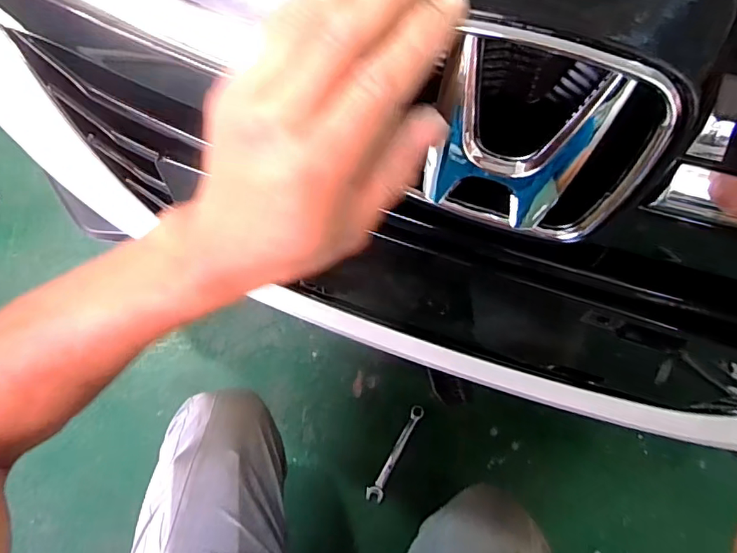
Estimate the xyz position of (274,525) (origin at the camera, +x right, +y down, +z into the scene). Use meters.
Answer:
(-0.112, 0.295, 0.597)

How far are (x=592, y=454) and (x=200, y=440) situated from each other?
66.5 centimetres

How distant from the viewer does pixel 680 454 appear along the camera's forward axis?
856mm

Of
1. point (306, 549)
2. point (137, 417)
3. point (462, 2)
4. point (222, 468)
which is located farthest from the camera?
point (137, 417)

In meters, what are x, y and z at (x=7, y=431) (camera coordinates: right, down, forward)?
(-0.200, 0.086, 0.270)

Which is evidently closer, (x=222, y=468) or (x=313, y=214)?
(x=313, y=214)

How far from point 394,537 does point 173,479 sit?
1.352ft

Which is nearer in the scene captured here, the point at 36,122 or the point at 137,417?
the point at 36,122

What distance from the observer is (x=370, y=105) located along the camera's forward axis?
0.188 meters

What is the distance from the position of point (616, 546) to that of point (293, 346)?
62.7 cm

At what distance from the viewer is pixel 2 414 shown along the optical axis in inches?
10.36

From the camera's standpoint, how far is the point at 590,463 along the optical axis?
0.895m

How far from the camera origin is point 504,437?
2.964 ft

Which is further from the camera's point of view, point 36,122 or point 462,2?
point 36,122

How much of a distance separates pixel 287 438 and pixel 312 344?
0.174 meters

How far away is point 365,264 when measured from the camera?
0.763 metres

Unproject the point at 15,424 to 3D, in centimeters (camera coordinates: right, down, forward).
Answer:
(-19.6, 8.2, 27.0)

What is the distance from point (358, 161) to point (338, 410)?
0.780 m

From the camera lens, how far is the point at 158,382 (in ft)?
3.009

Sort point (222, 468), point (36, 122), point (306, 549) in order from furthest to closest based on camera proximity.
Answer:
1. point (306, 549)
2. point (222, 468)
3. point (36, 122)

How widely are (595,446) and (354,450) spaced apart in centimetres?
41.3

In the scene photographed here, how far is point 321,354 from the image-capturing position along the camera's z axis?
95.7 cm

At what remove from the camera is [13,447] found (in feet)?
0.937
